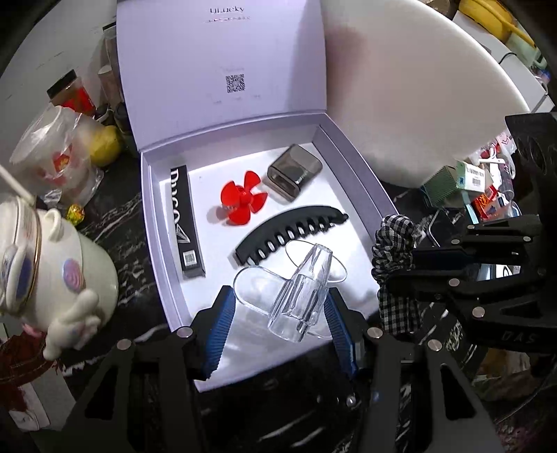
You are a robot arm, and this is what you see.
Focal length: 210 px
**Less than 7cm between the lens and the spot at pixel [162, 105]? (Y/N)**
N

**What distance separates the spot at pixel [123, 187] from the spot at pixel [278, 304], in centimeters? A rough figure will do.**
25

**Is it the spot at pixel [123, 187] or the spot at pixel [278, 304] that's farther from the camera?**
spot at pixel [123, 187]

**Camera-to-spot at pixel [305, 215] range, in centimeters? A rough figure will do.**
22

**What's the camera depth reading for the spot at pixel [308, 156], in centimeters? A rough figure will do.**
22

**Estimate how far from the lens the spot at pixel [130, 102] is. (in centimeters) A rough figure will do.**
14

